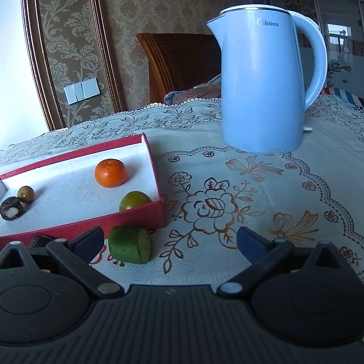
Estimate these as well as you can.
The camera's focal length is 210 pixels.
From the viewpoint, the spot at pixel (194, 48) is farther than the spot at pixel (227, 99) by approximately 95 centimetres.
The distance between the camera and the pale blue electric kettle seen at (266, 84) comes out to 26 centimetres.
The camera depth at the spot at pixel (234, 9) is 22 centimetres.
